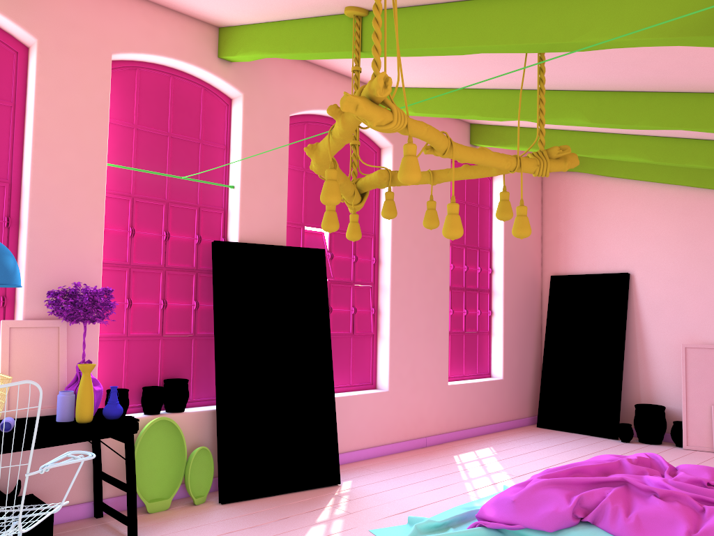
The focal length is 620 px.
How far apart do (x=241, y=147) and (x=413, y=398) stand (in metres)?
3.52

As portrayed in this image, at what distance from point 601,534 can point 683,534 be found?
19.3 inches

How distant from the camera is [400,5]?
12.9 ft

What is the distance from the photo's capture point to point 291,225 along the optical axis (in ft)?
20.9

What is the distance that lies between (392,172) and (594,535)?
105 inches

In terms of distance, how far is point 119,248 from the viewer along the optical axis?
5.12m

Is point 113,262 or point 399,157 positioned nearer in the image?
point 113,262

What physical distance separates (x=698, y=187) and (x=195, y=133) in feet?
20.4

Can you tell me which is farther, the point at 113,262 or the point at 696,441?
the point at 696,441

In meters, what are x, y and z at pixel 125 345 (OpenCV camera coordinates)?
(-1.92, 0.59, 5.12)

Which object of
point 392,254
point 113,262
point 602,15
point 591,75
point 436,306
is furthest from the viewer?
point 436,306

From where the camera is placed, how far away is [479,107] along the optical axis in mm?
5915

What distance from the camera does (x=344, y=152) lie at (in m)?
6.93

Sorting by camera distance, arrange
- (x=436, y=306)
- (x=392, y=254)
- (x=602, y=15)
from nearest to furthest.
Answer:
(x=602, y=15), (x=392, y=254), (x=436, y=306)

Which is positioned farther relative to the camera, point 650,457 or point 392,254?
point 392,254

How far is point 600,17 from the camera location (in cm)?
298

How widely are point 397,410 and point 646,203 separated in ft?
14.6

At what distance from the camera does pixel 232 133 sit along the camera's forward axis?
19.2 ft

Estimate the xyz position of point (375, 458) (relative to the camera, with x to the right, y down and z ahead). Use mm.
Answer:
(202, 1999, 6759)

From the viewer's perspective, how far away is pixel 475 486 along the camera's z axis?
5710 mm

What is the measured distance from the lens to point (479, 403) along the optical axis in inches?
323

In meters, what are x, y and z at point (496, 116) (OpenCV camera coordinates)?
(1.30, -1.47, 5.77)

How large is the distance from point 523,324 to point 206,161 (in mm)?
5358
